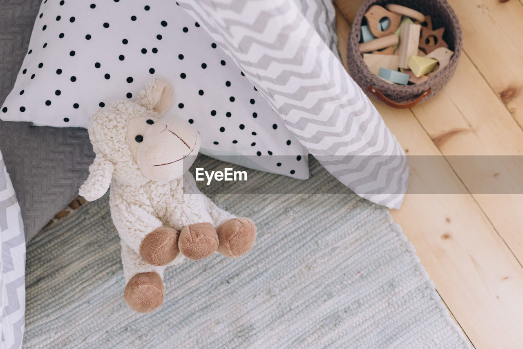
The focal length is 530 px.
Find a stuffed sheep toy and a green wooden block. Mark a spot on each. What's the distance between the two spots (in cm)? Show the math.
Stuffed sheep toy: at (156, 194), depth ~ 69.8 cm
Green wooden block: at (421, 65), depth ~ 79.1 cm
Gap in the image plane ~ 42.5 cm
Depth gap = 79.1 - 69.8 = 9.3 cm
Total distance = sqrt(gap in the image plane**2 + depth gap**2) = sqrt(42.5**2 + 9.3**2) = 43.5 cm
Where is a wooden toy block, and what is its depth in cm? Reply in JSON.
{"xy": [408, 43], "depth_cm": 81.2}
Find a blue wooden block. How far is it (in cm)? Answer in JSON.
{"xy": [394, 76], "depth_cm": 79.9}
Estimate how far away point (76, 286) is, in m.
0.81
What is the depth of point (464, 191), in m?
0.82
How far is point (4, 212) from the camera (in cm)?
70.5
